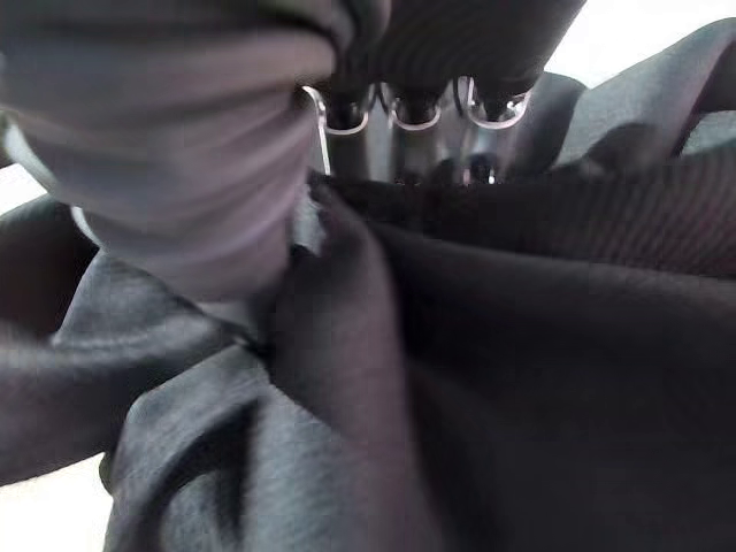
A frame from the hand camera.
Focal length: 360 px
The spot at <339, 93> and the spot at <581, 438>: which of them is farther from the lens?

spot at <339, 93>

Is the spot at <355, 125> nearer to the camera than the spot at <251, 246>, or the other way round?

spot at <251, 246>

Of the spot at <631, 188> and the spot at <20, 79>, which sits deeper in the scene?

spot at <631, 188>

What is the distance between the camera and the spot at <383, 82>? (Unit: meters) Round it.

0.08

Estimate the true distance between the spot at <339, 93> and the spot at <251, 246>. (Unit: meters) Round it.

0.05

